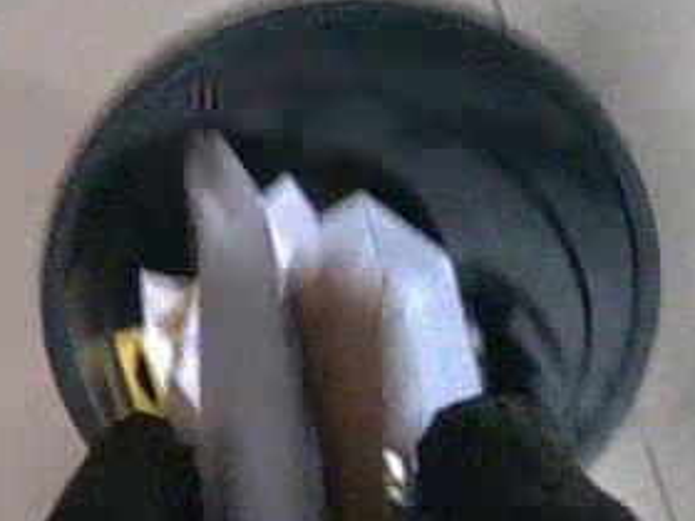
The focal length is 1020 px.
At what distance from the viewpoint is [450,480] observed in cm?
8.3

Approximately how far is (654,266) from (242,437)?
0.36 meters

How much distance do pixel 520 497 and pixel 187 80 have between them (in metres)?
0.41

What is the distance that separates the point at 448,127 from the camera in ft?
1.70

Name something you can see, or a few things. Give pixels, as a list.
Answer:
- round black rubbish bin [596, 264]

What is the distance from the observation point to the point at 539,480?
3.19 inches

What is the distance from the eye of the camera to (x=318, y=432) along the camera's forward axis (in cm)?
10.0

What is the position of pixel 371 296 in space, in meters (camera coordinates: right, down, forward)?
(0.002, 0.004, 0.109)

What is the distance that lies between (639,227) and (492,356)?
202 millimetres

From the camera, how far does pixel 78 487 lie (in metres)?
0.08

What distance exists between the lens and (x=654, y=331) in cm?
42.3

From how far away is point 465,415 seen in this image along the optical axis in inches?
3.53

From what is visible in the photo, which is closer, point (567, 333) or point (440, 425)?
point (440, 425)

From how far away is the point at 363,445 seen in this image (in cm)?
9.8

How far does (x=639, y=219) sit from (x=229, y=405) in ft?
1.18

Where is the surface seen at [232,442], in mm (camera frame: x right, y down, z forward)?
(-11, 18, 96)
